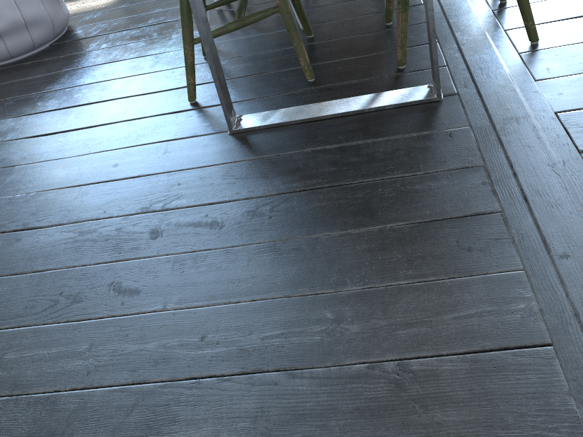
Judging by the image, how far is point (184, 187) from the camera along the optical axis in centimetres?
165

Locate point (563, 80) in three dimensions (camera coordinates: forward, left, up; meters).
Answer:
(1.66, -0.73, 0.37)

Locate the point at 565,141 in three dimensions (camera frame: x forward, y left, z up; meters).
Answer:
(1.46, -0.64, 0.18)

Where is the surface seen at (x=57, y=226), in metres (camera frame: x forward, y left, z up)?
(1.63, 0.61, -0.02)

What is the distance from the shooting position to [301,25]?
2289 millimetres

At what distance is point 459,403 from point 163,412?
50 centimetres

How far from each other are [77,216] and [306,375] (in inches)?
33.2

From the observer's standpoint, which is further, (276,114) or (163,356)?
(276,114)

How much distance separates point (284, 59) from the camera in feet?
7.01

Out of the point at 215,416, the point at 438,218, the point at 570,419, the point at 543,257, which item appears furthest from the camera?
the point at 438,218

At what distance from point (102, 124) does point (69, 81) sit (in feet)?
1.57

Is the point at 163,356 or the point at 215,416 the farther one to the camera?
the point at 163,356

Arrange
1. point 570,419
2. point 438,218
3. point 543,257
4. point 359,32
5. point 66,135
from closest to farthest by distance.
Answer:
point 570,419, point 543,257, point 438,218, point 66,135, point 359,32

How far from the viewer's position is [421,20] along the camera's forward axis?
7.06 ft

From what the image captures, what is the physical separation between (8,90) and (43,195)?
0.94 meters

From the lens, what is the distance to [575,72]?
1.68 metres

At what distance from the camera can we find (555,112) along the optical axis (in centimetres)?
156

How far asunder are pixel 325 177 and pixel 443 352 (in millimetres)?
591

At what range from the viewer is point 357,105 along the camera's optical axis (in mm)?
1763

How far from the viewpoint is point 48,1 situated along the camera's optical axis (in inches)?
107

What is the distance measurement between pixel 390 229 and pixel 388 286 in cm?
16

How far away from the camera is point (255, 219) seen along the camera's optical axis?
1.48 meters
